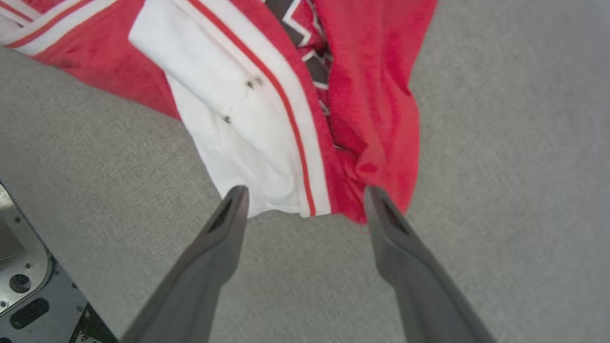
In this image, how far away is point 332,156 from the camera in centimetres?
16.7

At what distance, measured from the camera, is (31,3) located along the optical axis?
0.171 meters

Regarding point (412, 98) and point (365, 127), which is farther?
point (412, 98)

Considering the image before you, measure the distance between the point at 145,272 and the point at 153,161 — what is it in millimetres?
79

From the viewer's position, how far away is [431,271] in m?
0.072

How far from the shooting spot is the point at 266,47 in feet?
0.458

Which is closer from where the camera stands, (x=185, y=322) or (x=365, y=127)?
(x=185, y=322)

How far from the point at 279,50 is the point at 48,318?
51.0cm

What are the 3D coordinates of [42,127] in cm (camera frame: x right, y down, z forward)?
(-17.8, -3.0, 19.1)

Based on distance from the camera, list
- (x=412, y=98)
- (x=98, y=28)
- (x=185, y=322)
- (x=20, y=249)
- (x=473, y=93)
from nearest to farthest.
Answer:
(x=185, y=322)
(x=98, y=28)
(x=412, y=98)
(x=473, y=93)
(x=20, y=249)

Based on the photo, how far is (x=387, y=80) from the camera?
0.619 ft

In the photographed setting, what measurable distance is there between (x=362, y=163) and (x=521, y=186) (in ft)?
0.477

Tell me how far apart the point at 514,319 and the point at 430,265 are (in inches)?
8.85

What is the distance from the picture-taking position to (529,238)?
227 mm

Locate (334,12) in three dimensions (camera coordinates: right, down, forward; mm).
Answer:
(15, -83, 153)

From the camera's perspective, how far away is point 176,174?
194 millimetres

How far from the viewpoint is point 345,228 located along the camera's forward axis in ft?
0.671

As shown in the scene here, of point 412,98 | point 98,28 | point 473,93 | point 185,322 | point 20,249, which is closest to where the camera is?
point 185,322

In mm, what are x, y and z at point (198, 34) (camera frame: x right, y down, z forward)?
(-51, -65, 139)

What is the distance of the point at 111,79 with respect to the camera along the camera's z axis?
0.532 ft

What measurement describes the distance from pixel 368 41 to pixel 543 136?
17.3 centimetres

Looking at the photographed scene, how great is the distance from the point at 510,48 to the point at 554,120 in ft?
0.226

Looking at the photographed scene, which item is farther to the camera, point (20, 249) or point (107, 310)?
point (20, 249)
